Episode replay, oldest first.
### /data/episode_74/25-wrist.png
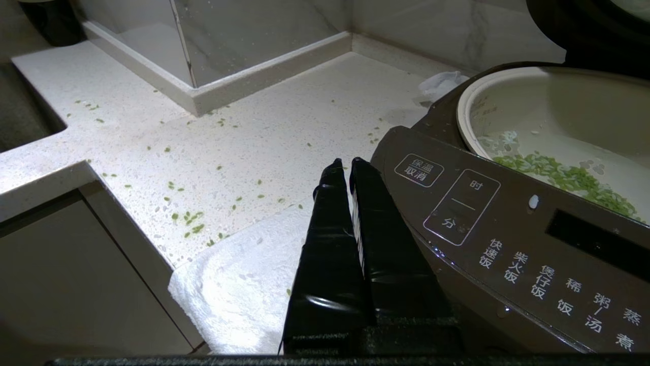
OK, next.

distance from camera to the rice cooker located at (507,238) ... 16cm
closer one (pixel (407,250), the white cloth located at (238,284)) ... Pixel (407,250)
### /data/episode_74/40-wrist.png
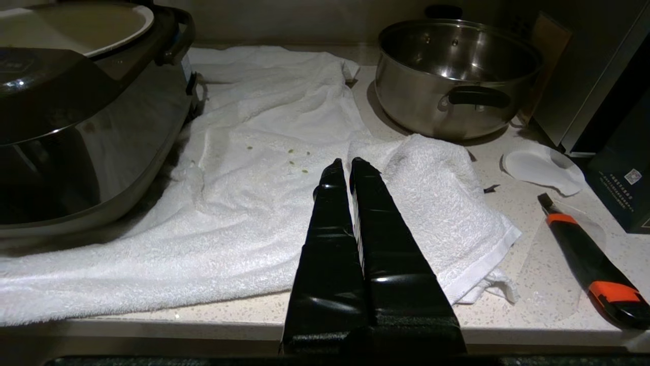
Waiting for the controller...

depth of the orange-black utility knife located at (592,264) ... 35cm
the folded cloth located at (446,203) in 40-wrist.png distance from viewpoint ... 35cm
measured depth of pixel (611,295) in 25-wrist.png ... 14cm
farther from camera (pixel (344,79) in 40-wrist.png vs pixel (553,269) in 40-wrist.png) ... Pixel (344,79) in 40-wrist.png
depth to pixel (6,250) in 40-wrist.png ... 34cm
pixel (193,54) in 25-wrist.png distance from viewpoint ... 51cm
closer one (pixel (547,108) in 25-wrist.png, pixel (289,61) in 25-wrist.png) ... Pixel (547,108) in 25-wrist.png
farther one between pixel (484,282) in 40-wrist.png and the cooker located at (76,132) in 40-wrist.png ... Pixel (484,282) in 40-wrist.png
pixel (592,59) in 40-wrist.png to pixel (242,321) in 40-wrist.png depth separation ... 12cm
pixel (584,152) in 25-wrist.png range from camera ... 37cm
